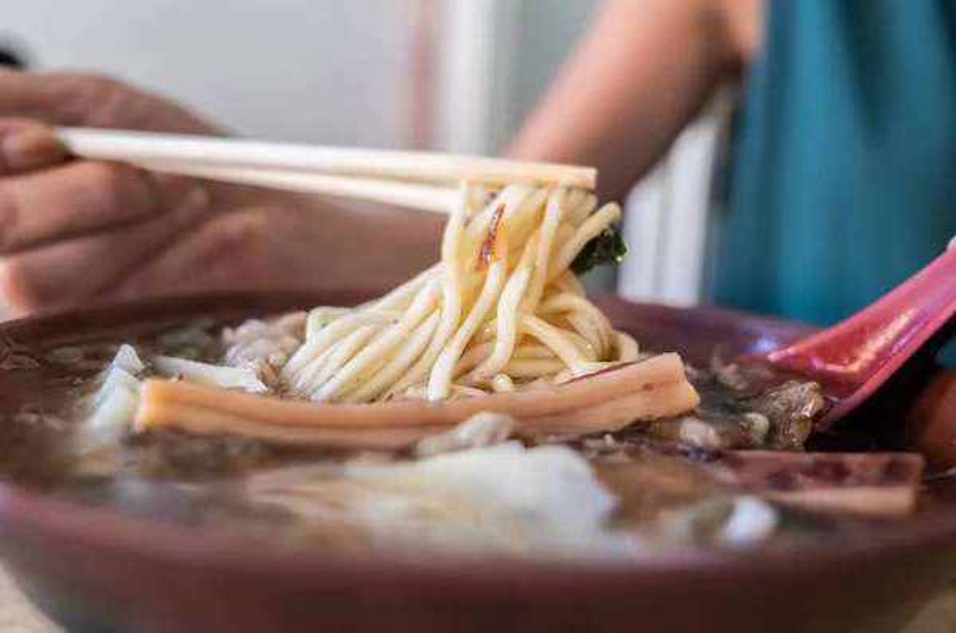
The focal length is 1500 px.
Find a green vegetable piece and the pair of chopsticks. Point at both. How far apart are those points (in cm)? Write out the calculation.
Green vegetable piece: pixel (601, 251), depth ≈ 40.2 cm
Pair of chopsticks: pixel (319, 166), depth ≈ 41.0 cm
Offset across the image ≈ 8.0 cm
Depth offset = 41.0 - 40.2 = 0.8 cm
Distance = √(offset across the image² + depth offset²) = √(8.0² + 0.8²) = 8.0 cm
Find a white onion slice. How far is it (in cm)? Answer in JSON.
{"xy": [209, 373], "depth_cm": 34.9}
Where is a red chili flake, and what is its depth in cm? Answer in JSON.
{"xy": [489, 236], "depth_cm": 38.2}
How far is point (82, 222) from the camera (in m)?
0.450
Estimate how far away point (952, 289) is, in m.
0.349
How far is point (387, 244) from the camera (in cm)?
55.0
